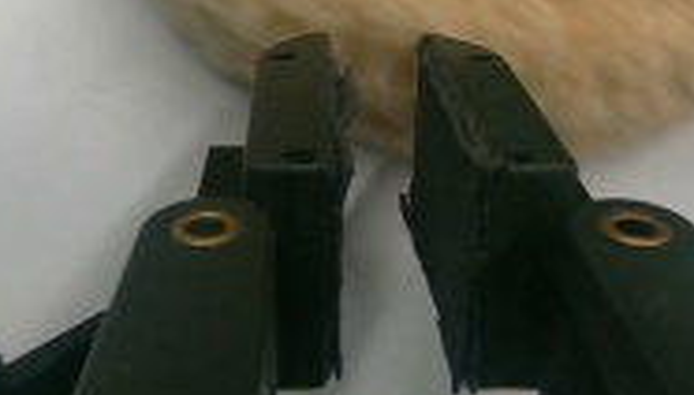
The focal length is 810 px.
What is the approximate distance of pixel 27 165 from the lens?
12.1 centimetres

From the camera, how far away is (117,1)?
134 mm

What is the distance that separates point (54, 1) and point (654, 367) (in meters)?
0.112

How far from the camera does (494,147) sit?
7.9cm

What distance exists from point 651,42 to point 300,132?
0.059 metres

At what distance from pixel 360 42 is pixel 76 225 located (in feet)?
0.163

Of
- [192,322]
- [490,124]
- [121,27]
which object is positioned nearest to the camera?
[192,322]

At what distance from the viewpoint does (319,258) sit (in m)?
0.078

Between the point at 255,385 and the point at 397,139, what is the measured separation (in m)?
0.061

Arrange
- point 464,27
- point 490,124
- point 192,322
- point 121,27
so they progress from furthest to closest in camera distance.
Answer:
point 121,27 → point 464,27 → point 490,124 → point 192,322

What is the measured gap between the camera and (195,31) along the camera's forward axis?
119 millimetres

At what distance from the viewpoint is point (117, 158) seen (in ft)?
0.403

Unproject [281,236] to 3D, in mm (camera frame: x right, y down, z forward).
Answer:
(-6, 4, 78)

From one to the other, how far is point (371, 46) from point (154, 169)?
37mm

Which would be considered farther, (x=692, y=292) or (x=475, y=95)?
(x=475, y=95)

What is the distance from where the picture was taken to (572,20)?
0.362 ft

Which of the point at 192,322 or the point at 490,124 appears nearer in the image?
the point at 192,322

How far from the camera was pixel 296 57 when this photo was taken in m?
0.098

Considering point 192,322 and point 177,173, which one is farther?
point 177,173

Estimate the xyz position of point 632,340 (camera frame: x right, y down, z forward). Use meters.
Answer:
(0.021, 0.011, 0.062)

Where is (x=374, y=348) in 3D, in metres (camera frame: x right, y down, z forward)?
(0.004, 0.021, 0.115)

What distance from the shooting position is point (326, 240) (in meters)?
0.078
